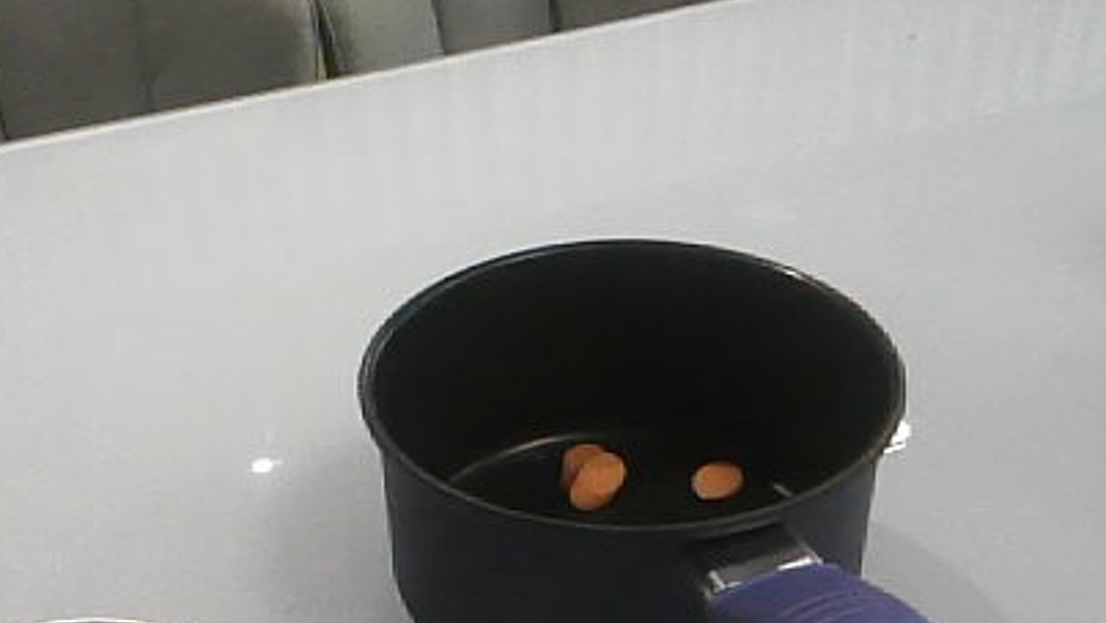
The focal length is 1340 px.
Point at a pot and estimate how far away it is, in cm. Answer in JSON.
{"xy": [665, 602], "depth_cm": 37.5}
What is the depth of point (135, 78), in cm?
111.0
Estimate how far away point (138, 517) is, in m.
0.529
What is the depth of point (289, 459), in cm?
55.0
